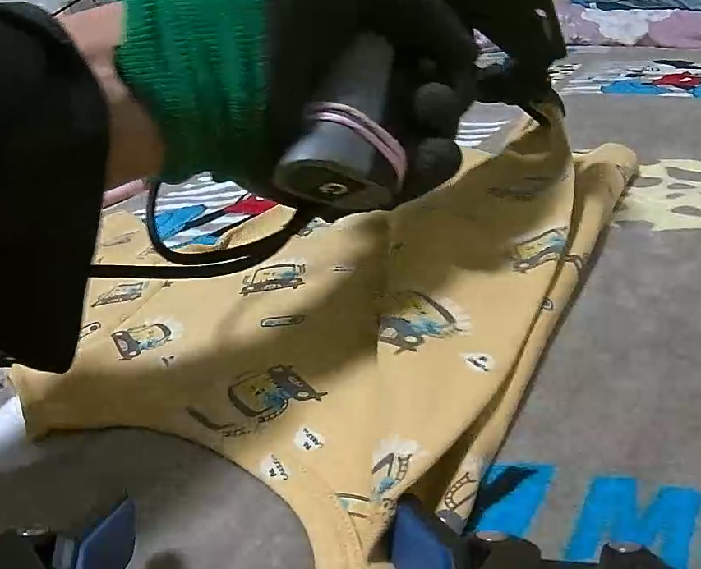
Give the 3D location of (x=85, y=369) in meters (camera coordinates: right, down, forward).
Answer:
(-0.119, 0.037, 0.257)

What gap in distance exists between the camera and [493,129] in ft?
1.76

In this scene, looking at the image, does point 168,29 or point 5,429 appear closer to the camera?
point 168,29

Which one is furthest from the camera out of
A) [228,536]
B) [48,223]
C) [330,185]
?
[330,185]

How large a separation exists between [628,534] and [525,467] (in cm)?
3.8

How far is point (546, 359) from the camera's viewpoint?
0.21m

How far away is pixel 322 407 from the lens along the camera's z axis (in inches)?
7.94

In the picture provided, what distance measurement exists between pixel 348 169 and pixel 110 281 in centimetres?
22.9

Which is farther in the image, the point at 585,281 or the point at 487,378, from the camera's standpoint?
the point at 585,281

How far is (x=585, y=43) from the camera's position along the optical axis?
45.02 inches

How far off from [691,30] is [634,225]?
1014mm

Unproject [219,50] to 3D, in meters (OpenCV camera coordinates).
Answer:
(-0.038, -0.073, 0.177)

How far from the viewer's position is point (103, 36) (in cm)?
16.1

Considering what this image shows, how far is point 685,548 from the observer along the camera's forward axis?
0.400ft

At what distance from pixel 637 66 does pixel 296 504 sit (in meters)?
0.89

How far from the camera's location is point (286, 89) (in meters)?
0.19

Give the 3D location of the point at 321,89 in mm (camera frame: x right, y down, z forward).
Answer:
(-8, -65, 197)

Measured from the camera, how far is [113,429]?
223mm

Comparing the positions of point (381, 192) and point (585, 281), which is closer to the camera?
point (381, 192)

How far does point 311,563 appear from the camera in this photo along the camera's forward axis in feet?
0.49

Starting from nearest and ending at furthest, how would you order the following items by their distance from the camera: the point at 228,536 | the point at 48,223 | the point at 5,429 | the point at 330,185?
the point at 48,223, the point at 228,536, the point at 330,185, the point at 5,429

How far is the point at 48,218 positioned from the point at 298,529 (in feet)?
0.35

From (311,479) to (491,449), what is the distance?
53 millimetres
